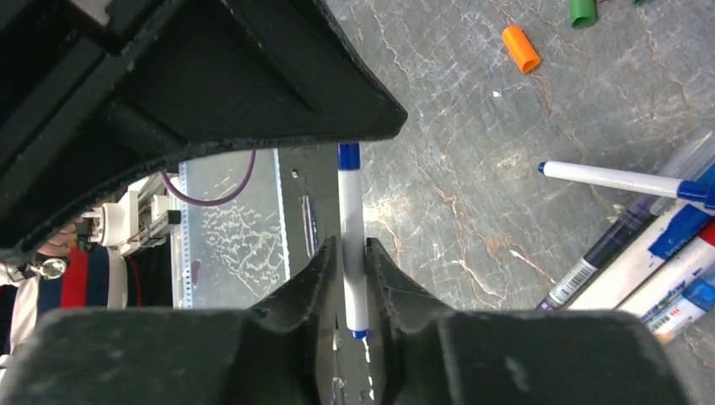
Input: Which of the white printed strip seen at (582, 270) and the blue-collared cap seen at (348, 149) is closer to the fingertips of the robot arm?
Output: blue-collared cap
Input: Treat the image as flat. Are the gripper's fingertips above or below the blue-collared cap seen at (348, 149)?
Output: below
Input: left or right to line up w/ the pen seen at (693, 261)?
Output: right
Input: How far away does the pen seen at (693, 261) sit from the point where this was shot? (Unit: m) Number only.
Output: 0.169
